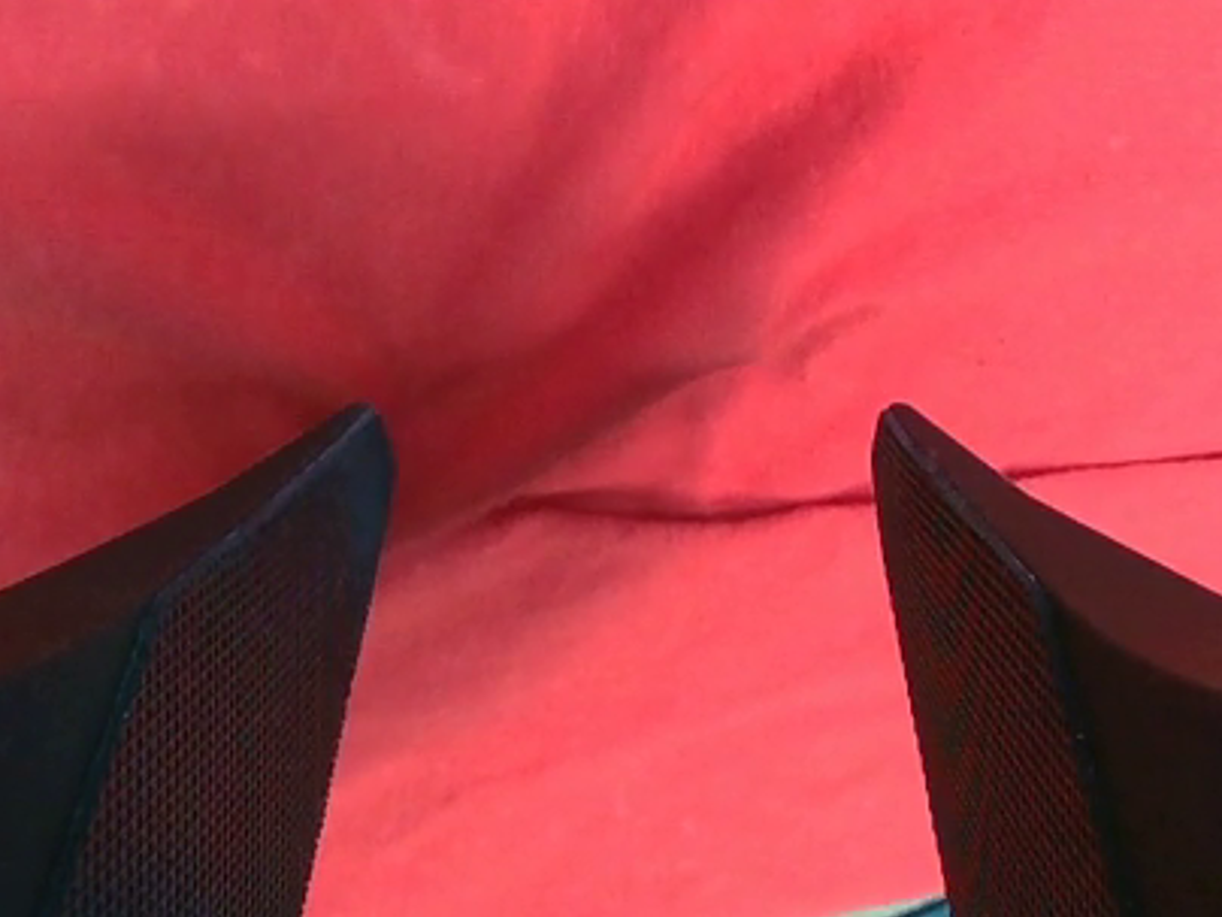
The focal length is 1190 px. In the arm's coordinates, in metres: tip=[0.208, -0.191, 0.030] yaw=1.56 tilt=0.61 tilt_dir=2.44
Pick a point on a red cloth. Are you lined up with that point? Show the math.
Red cloth: at (627, 13)
Going straight down, the gripper lands at: (573, 370)
Gap right in the picture ≈ 0.008 m
Gap up in the picture ≈ 0.048 m
Picture right, in the arm's axes = (cos(yaw), sin(yaw)) = (cos(1.56), sin(1.56)) = (0.011, 1.000)
Picture up, in the arm's axes = (-sin(yaw), cos(yaw)) = (-1.000, 0.011)
Move = gap right × picture right + gap up × picture up = 0.008 × (0.011, 1.000) + 0.048 × (-1.000, 0.011) = (-0.048, 0.009) m
Goal = tip + move = (0.208, -0.191) + (-0.048, 0.009) = (0.160, -0.182) m
Length of the move = √((-0.048)² + 0.009²) = 0.049 m
Lined up (within 0.02 m)? 0.049 ≥ 0.02, so no
